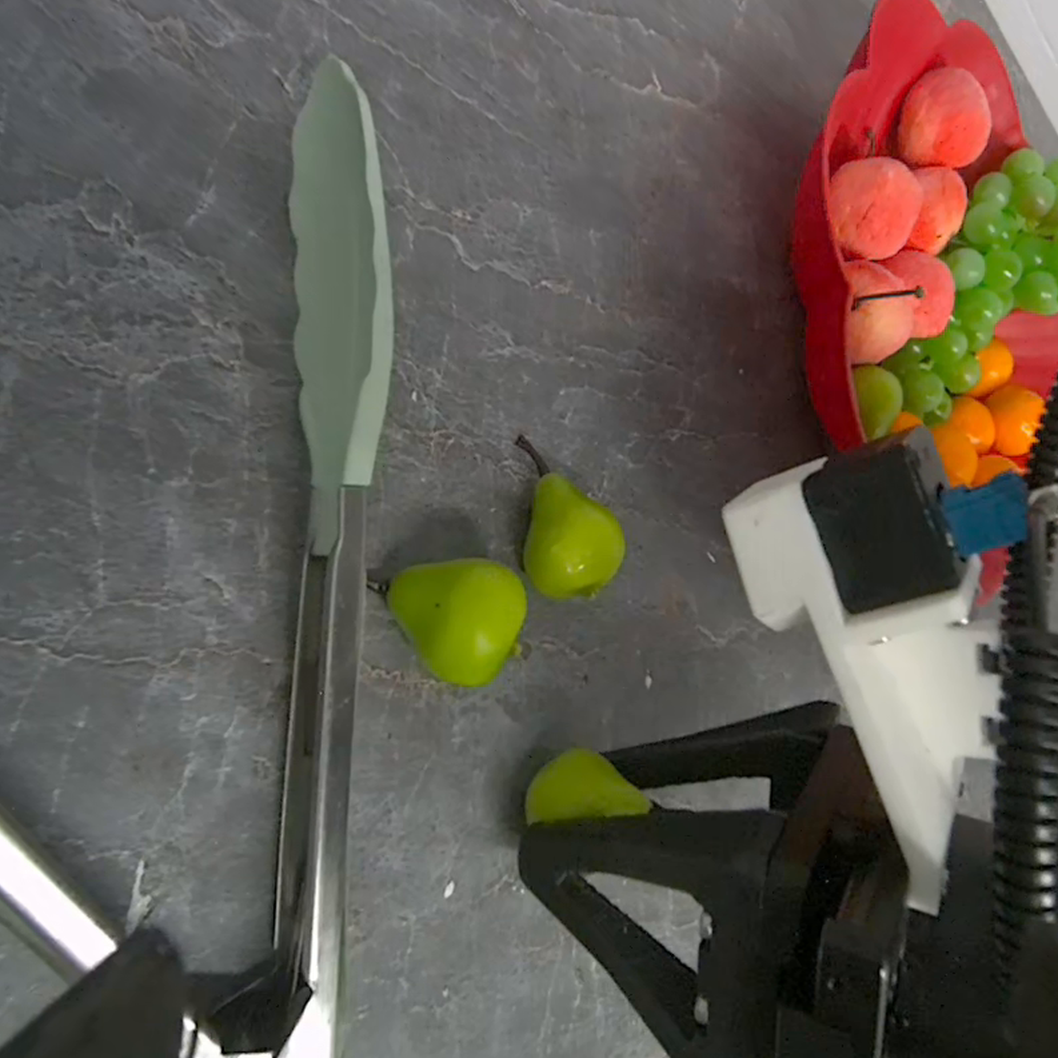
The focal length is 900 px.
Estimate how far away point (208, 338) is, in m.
0.207
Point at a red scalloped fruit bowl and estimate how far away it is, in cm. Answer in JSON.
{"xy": [911, 40], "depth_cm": 39.6}
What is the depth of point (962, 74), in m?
0.409
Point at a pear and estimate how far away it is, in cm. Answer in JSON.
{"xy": [458, 602], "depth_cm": 22.2}
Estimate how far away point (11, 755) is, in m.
0.174
